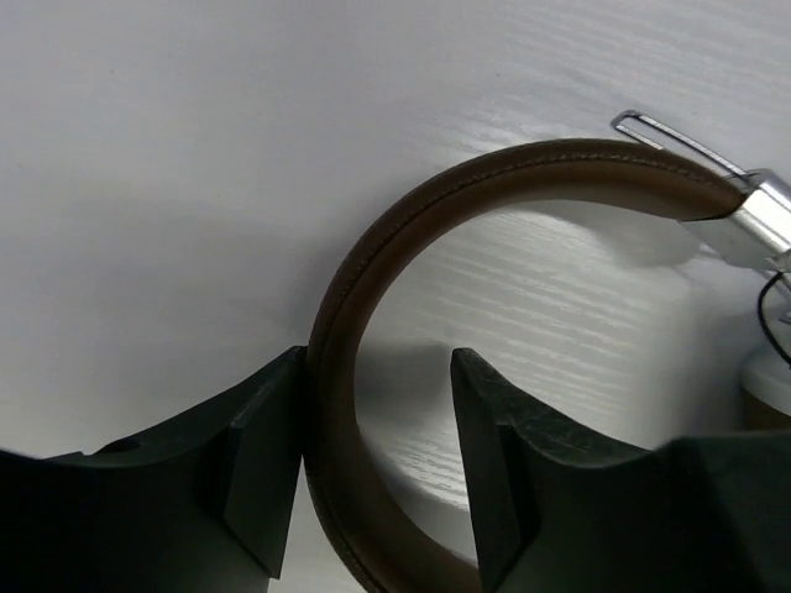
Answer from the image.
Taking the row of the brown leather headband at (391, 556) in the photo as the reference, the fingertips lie above it.
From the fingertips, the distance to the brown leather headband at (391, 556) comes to 2.3 inches.
